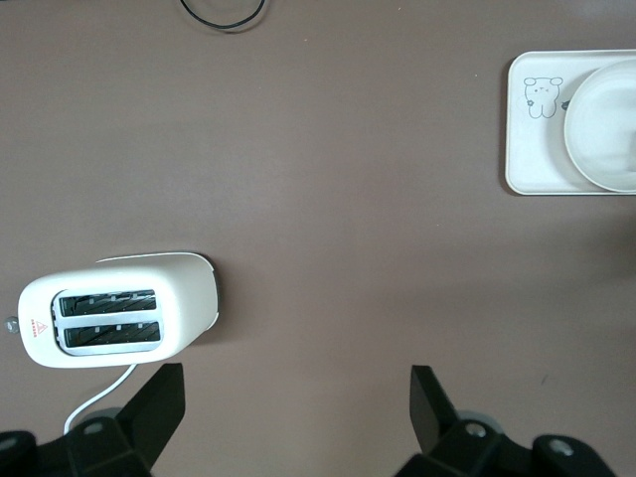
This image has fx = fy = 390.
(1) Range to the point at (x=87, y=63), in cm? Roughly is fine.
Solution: It's about 62 cm away.
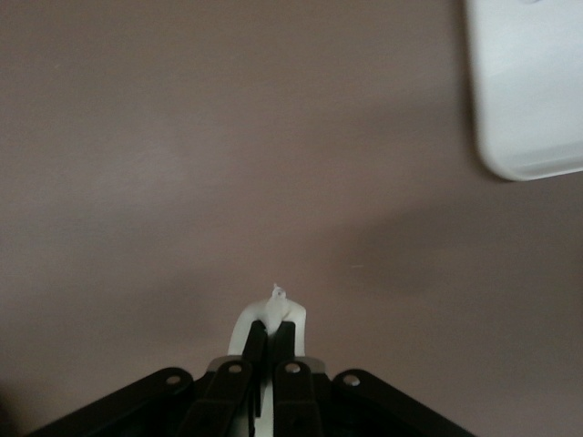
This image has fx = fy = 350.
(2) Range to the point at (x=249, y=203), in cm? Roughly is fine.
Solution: It's about 28 cm away.
